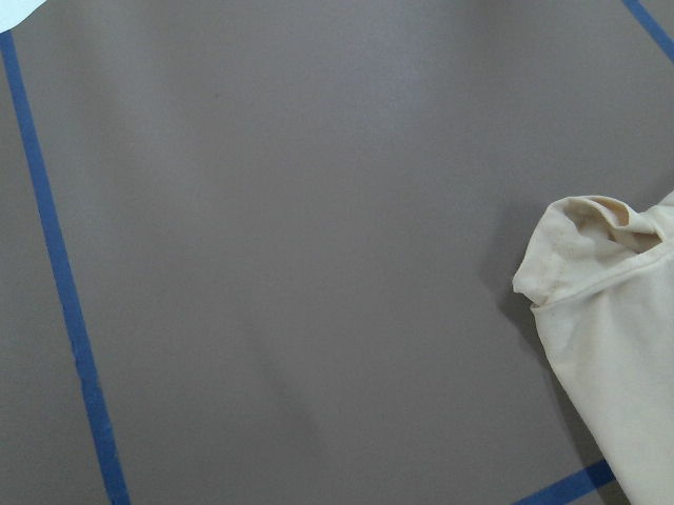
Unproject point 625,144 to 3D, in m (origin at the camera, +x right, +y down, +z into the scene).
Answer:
(0.171, -0.066, 0.290)

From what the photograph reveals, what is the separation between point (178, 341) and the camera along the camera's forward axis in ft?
0.867

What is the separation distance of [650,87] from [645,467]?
0.222m

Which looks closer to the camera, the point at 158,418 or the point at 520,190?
the point at 158,418

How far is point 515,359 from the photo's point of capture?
252 mm

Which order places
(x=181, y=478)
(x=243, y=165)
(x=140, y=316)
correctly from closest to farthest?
(x=181, y=478) → (x=140, y=316) → (x=243, y=165)

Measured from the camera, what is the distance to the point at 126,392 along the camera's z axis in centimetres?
25.6

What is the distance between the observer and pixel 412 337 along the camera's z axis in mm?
259

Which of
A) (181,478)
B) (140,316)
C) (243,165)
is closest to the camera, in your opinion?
(181,478)

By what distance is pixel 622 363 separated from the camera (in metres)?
0.249

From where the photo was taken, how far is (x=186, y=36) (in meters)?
0.333

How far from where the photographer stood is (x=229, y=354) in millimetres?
261

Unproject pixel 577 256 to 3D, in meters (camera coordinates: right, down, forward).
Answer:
(0.131, 0.000, 0.267)

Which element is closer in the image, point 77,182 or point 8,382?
point 8,382

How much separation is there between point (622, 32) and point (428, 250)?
20.1cm

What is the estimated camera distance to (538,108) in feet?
0.988

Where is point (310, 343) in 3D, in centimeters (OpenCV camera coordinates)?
(-1.5, 4.7, 26.0)

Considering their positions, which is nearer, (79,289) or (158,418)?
(158,418)

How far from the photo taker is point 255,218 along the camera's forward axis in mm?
286

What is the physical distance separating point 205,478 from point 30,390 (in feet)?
0.351

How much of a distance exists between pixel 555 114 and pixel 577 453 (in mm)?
194

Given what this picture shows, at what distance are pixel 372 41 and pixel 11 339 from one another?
282 mm

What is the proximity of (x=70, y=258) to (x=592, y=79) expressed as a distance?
13.18 inches
